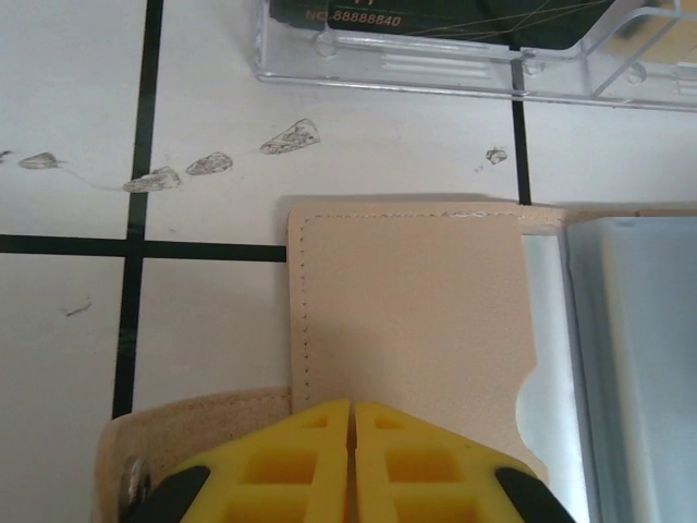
<question>Is point column 263, row 360 at less than 49 mm from the camera?
A) No
B) Yes</question>
<answer>A)</answer>
<question>What's the distance between point column 423, row 438 and point column 20, row 501?
A) 79 mm
B) 174 mm
C) 117 mm
D) 259 mm</question>
<answer>A)</answer>
<question>Point column 427, row 234 — depth?
A) 12 mm
B) 25 mm
C) 51 mm
D) 105 mm</question>
<answer>D)</answer>
<question>Find the depth of point column 423, row 438.
A) 139 mm
B) 73 mm</question>
<answer>B)</answer>
